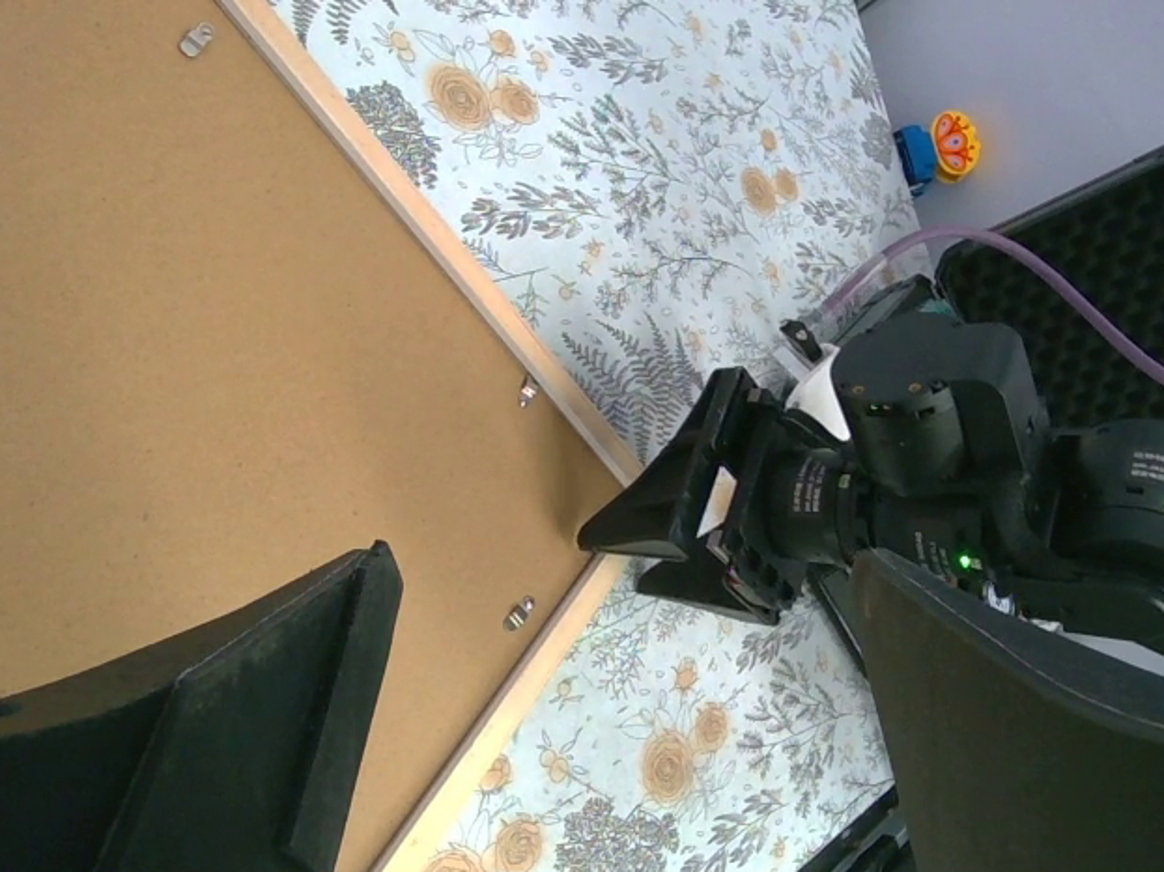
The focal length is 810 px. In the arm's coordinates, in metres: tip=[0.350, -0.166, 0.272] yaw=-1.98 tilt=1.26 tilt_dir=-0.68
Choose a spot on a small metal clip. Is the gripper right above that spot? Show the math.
Small metal clip: pixel (197, 38)
Where the gripper would land: (244, 631)
Offset right in the picture ~ -0.059 m
Offset up in the picture ~ 0.271 m
Picture right, in the arm's axes = (cos(yaw), sin(yaw)) = (cos(-1.98), sin(-1.98)) = (-0.398, -0.917)
Picture up, in the arm's axes = (-sin(yaw), cos(yaw)) = (0.917, -0.398)
Move = offset right * picture right + offset up * picture up = -0.059 * (-0.398, -0.917) + 0.271 * (0.917, -0.398) = (0.272, -0.054) m
New position = tip + move = (0.350, -0.166) + (0.272, -0.054) = (0.622, -0.220) m
Length of the move = sqrt(0.272**2 + (-0.054)**2) = 0.277 m
Lined up (within 0.02 m)? 0.277 >= 0.02, so no
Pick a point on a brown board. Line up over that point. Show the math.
Brown board: pixel (182, 378)
Where the gripper would land: (244, 631)
Offset right in the picture ~ -0.039 m
Offset up in the picture ~ 0.105 m
Picture right, in the arm's axes = (cos(yaw), sin(yaw)) = (cos(-1.98), sin(-1.98)) = (-0.398, -0.917)
Picture up, in the arm's axes = (-sin(yaw), cos(yaw)) = (0.917, -0.398)
Move = offset right * picture right + offset up * picture up = -0.039 * (-0.398, -0.917) + 0.105 * (0.917, -0.398) = (0.112, -0.006) m
New position = tip + move = (0.350, -0.166) + (0.112, -0.006) = (0.462, -0.172) m
Length of the move = sqrt(0.112**2 + (-0.006)**2) = 0.112 m
Lined up before the move (within 0.02 m)? 0.112 >= 0.02, so no
